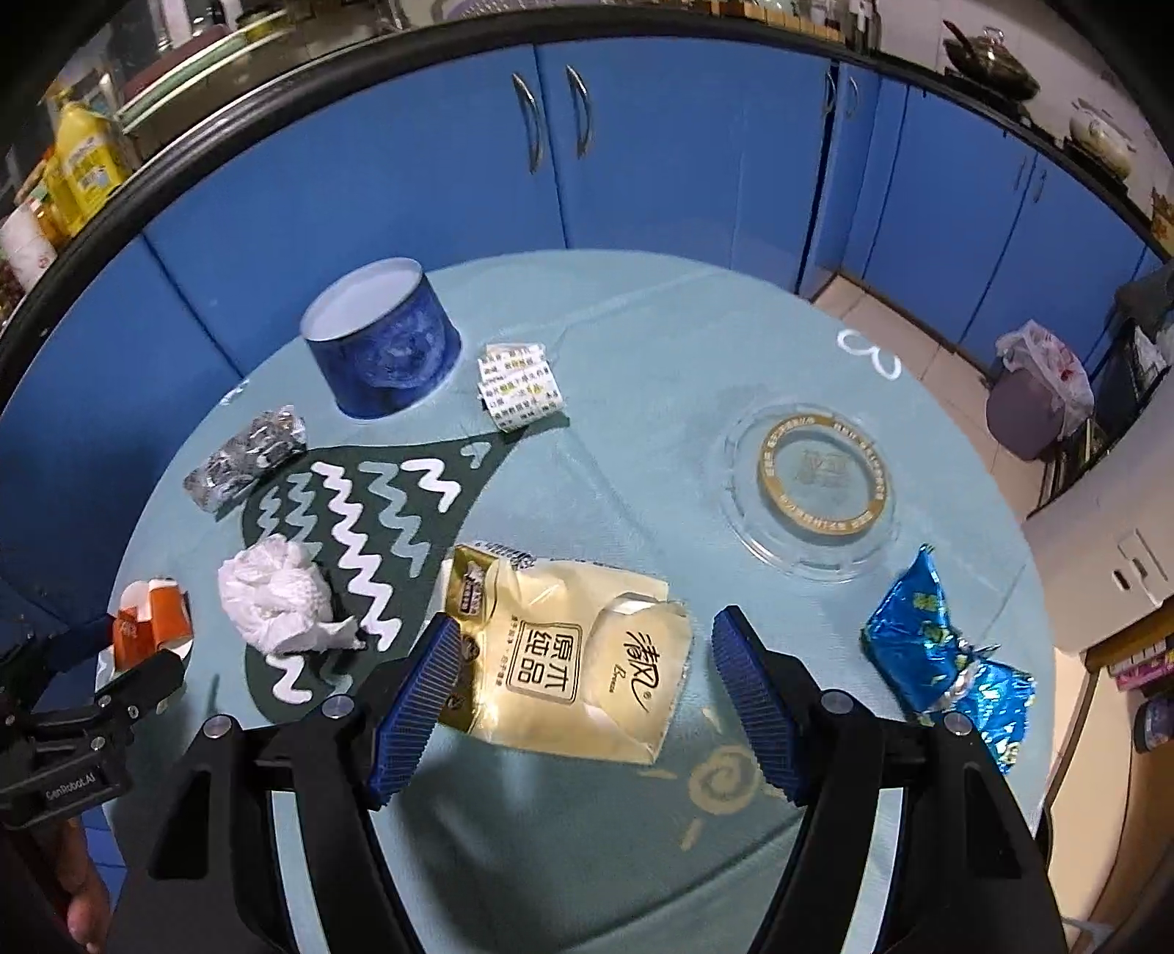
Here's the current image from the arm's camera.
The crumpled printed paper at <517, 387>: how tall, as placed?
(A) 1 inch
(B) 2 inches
(A) 1 inch
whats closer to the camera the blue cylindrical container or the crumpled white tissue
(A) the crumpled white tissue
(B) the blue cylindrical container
(A) the crumpled white tissue
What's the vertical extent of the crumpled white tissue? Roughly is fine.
1 inch
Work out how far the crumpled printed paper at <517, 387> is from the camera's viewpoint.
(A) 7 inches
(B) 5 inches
(A) 7 inches
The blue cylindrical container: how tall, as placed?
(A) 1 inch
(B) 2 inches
(B) 2 inches
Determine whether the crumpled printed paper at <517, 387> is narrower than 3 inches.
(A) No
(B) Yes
(B) Yes
